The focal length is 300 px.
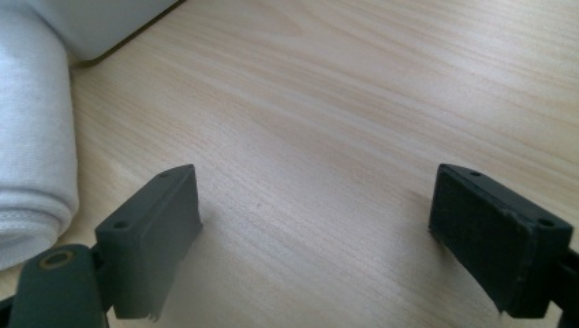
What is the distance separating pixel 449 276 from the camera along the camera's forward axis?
9.6 centimetres

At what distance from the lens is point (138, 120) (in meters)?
0.12

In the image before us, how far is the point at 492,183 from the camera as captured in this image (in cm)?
7.6

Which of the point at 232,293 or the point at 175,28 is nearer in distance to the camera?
the point at 232,293

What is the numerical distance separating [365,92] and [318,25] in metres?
0.05

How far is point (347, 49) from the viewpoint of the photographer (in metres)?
0.14

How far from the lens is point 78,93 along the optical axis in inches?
5.11

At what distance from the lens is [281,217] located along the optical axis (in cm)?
10.4

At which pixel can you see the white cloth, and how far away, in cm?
[30, 149], 8.6 cm

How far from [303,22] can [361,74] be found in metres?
0.04

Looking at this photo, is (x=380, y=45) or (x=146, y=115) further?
(x=380, y=45)

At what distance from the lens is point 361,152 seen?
117 mm

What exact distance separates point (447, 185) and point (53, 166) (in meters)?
0.12

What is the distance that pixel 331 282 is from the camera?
94mm

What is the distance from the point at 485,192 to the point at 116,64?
154 millimetres

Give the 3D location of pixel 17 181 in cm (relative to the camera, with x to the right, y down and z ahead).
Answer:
(-7.3, 0.5, 7.9)

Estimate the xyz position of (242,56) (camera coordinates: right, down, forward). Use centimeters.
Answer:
(-2.2, -5.1, 14.1)

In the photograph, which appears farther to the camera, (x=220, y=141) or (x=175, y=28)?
(x=175, y=28)
